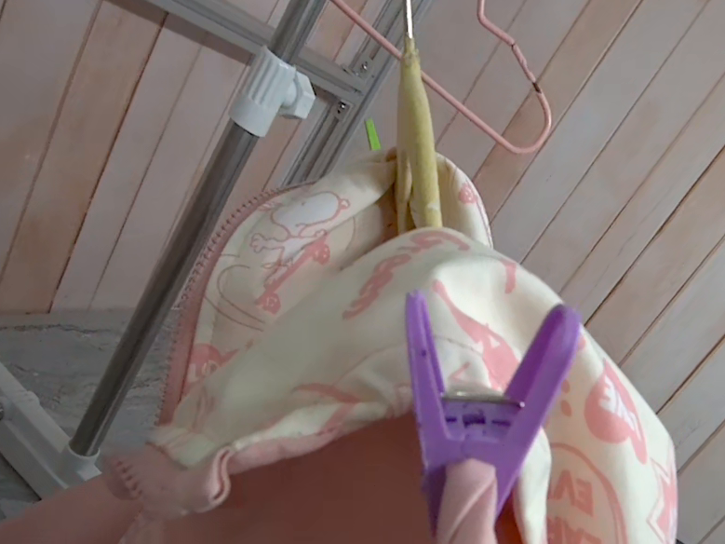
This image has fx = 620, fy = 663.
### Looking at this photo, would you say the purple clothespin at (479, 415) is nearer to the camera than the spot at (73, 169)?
yes

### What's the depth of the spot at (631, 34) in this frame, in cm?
Looks like 76.3 cm.

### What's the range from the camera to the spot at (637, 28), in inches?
Around 29.9 in.

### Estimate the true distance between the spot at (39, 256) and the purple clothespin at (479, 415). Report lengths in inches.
29.9 in or so.

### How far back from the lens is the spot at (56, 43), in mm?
Estimated at 668 mm.

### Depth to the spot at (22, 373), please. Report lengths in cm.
I'd estimate 68.7 cm.

